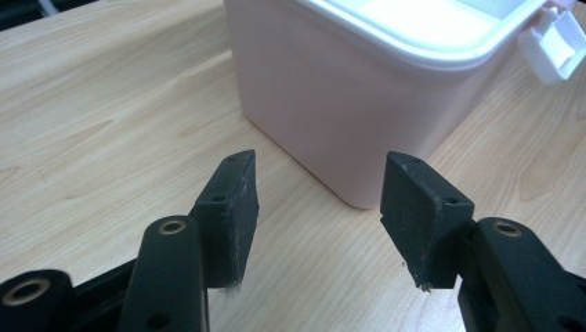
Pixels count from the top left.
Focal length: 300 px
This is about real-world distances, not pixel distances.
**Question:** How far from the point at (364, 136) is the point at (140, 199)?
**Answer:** 16 centimetres.

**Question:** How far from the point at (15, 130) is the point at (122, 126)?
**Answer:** 8 centimetres.

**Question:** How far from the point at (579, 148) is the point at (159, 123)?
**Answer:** 36 centimetres.

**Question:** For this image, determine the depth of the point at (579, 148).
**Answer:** 26 centimetres.

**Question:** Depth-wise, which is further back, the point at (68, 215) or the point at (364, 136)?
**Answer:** The point at (68, 215).

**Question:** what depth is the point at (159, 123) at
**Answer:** 25 centimetres.

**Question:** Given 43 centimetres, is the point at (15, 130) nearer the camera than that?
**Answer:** Yes.

